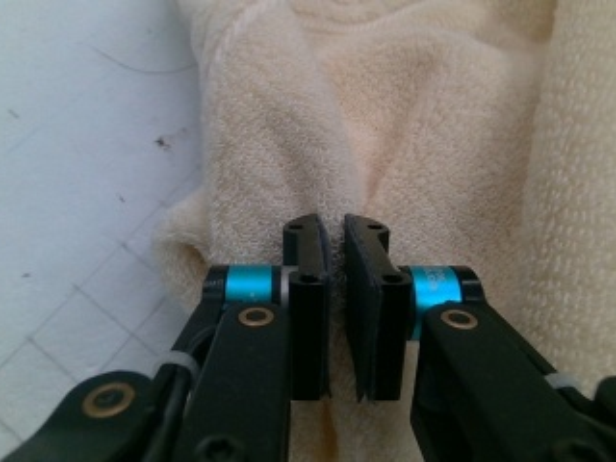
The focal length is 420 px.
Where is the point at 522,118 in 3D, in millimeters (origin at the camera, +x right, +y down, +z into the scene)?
(82, -43, 163)

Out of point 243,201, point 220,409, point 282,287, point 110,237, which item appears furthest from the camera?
point 110,237

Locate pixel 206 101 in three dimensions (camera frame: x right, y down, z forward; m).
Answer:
(-0.031, -0.040, 0.127)

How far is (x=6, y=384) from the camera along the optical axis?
0.118 meters

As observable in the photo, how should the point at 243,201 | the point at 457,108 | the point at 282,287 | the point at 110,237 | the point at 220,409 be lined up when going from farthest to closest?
the point at 457,108
the point at 110,237
the point at 243,201
the point at 282,287
the point at 220,409

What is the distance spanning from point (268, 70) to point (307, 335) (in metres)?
0.085

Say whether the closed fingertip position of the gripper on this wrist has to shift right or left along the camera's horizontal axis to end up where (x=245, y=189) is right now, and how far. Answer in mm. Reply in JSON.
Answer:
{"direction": "left", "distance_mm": 23}

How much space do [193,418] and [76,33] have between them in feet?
0.588

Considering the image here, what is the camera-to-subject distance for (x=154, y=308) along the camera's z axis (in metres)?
0.132

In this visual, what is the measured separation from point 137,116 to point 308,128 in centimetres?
7.5

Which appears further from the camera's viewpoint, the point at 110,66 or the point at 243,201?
the point at 110,66

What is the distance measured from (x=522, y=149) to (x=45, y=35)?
19.4cm

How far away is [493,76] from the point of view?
17.0cm

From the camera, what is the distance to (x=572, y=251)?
115 millimetres

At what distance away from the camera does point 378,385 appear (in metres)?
0.083

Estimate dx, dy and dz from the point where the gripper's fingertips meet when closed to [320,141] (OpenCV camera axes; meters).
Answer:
(-0.001, -0.034, 0.011)

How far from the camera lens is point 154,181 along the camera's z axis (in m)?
0.149

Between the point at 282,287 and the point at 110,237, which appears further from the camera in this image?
the point at 110,237

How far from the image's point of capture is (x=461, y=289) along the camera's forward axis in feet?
0.270

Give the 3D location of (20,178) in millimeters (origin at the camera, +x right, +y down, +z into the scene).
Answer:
(-102, -19, 142)

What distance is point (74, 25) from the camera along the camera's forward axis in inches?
6.72

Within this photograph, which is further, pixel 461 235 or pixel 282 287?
pixel 461 235

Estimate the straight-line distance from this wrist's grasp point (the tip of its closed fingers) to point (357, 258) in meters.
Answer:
0.021

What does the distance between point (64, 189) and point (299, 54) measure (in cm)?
9.4

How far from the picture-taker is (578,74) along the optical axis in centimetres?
14.0

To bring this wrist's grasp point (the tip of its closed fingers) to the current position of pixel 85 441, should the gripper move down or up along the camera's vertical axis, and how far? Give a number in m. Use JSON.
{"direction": "down", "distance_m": 0.018}

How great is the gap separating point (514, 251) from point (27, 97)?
185mm
